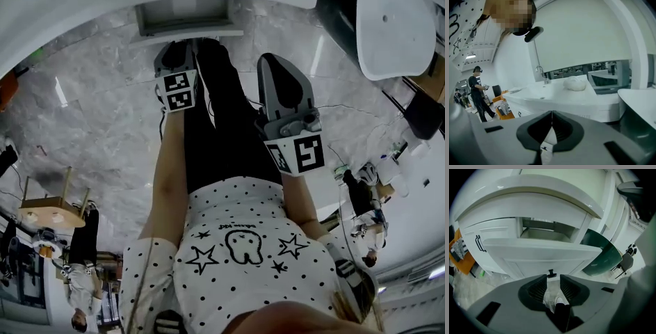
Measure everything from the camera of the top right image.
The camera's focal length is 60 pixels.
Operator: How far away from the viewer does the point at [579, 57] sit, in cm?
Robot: Roughly 69.1 cm from the viewpoint.
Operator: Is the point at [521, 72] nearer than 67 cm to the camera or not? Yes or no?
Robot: No.
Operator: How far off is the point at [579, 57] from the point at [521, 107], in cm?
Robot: They're about 91.9 cm apart.
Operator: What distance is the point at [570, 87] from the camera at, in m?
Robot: It's 0.375 m away.
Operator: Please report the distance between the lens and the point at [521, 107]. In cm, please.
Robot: I'd say 44.2 cm.
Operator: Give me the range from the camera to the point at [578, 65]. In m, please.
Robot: 0.733 m from the camera.
